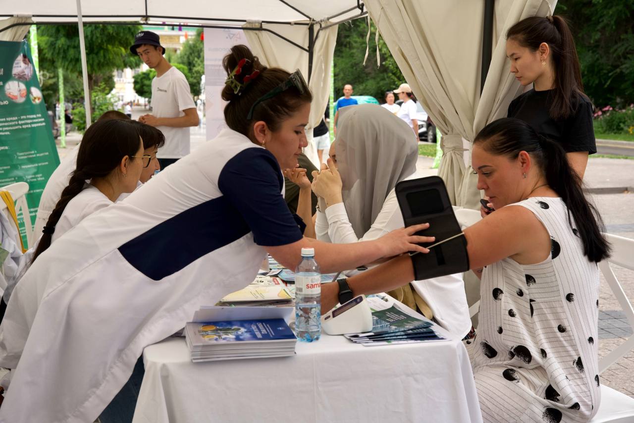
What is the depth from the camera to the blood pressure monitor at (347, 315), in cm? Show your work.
Edge pixels: (322, 316), (372, 316)
Real size parallel to the image plane ≈ 13.5 cm
Size in pixels = 372 - 322 = 50 px
Focal length ≈ 640 px
Distance from the camera = focal length · real size / size in pixels = 640 · 13.5 / 50 = 172.8 cm
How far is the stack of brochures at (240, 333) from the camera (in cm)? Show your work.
Edge pixels: (184, 335), (292, 329)
Real size parallel to the image plane ≈ 26.3 cm
Size in pixels = √((292 - 184)² + (335 - 329)²) = 108 px
Distance from the camera = focal length · real size / size in pixels = 640 · 26.3 / 108 = 155.9 cm
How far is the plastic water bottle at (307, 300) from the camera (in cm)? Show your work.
Edge pixels: (308, 248), (307, 342)
Real size parallel to the image plane ≈ 24.8 cm
Size in pixels = √((308 - 307)² + (342 - 248)²) = 94 px
Distance from the camera = focal length · real size / size in pixels = 640 · 24.8 / 94 = 168.9 cm
